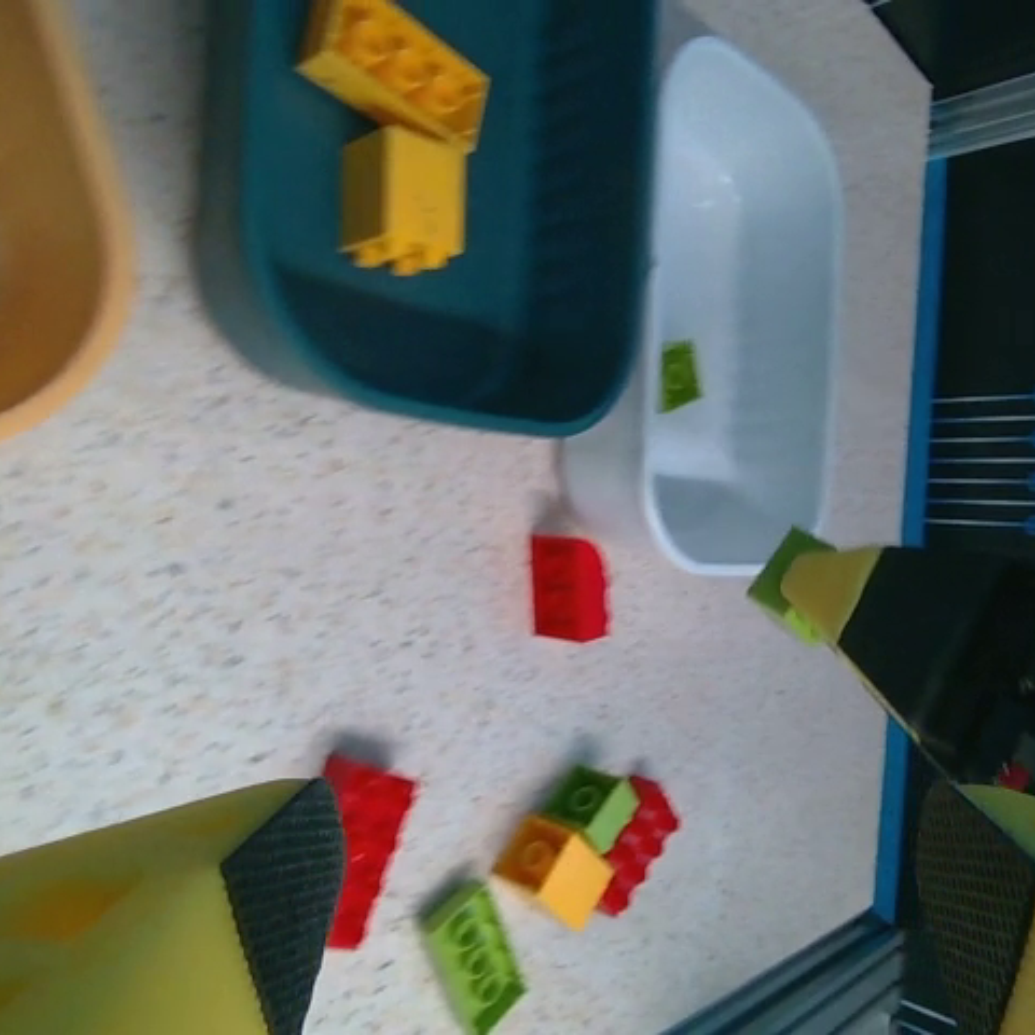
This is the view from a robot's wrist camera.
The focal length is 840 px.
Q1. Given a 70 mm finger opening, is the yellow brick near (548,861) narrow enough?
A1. Yes.

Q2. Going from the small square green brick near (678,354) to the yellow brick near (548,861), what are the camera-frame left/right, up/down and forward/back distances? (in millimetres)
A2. 61 mm to the left / 236 mm down / 59 mm back.

